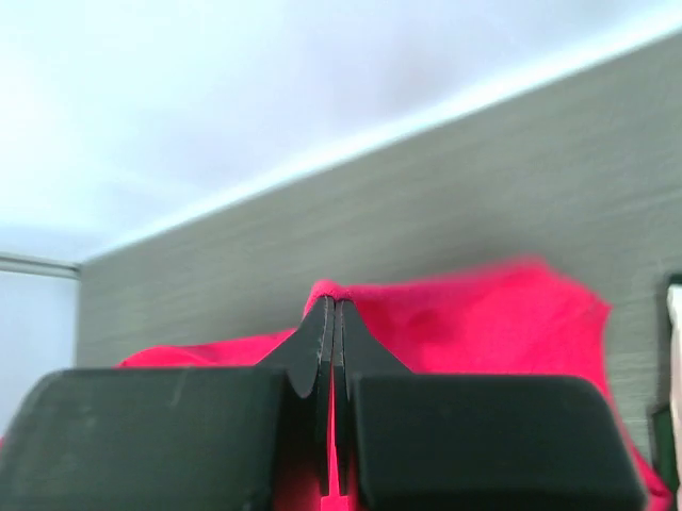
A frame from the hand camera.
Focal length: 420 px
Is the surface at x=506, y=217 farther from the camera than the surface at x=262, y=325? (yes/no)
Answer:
No
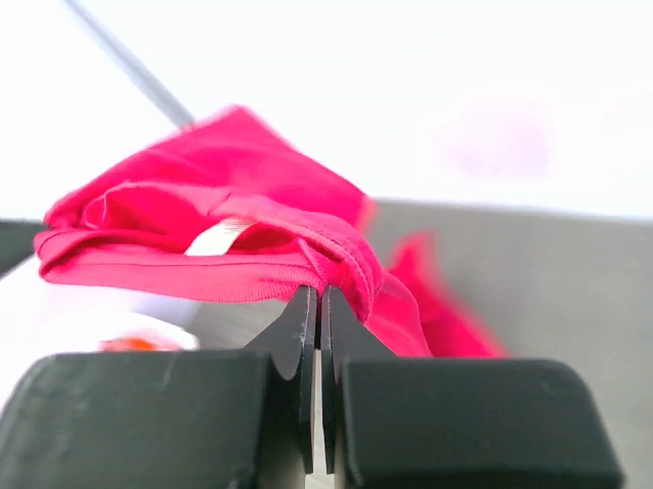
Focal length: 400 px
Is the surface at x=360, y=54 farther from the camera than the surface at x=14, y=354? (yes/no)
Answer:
No
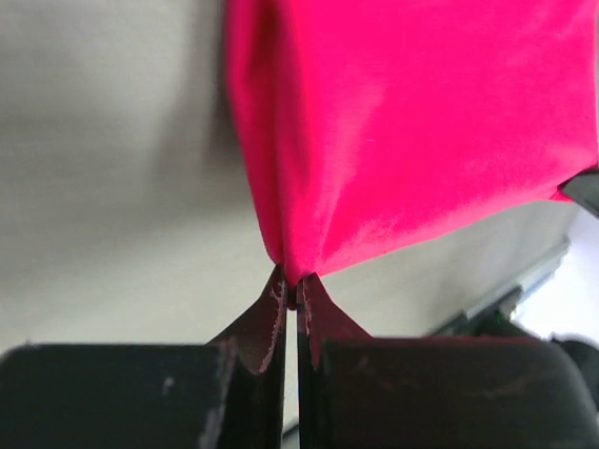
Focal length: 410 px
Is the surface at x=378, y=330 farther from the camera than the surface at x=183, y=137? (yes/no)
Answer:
Yes
